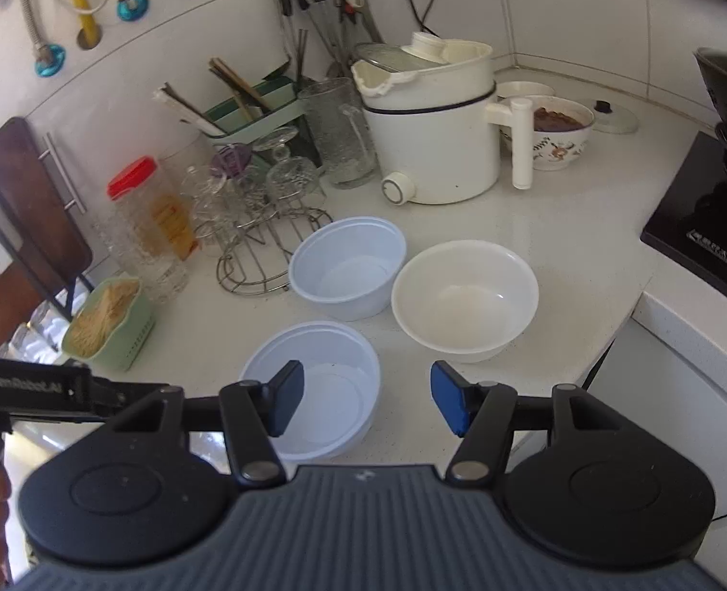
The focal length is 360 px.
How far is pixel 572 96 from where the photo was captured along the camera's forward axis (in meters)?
0.598

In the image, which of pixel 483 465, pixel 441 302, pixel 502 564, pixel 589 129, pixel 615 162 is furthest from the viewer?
pixel 615 162

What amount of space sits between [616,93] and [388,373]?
846mm

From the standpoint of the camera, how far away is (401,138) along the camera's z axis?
1.220 feet

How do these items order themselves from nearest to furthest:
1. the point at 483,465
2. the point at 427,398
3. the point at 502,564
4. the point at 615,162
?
the point at 502,564
the point at 483,465
the point at 427,398
the point at 615,162

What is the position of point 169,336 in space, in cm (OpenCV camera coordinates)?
(-24.7, 5.4, 40.3)

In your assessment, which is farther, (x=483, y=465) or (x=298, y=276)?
(x=298, y=276)

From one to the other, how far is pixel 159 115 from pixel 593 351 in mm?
657

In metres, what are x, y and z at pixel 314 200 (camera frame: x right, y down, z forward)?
(-0.069, -0.132, 0.478)

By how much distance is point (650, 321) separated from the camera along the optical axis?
27.5 cm

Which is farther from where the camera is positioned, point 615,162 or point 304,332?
point 615,162

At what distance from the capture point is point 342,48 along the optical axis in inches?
19.34

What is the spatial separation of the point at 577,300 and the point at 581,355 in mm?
60

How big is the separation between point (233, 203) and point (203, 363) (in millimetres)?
199

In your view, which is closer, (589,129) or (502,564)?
(502,564)

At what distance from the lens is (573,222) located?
1.164ft

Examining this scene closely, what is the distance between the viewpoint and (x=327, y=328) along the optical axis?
0.293 metres

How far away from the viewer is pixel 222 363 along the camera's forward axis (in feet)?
1.155

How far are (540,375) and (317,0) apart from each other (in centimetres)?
57.5

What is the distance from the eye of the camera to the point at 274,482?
0.178 feet

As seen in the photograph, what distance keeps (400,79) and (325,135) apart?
0.590 ft

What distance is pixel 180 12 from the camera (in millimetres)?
373

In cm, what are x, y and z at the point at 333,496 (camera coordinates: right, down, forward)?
(-0.5, 3.2, 5.0)
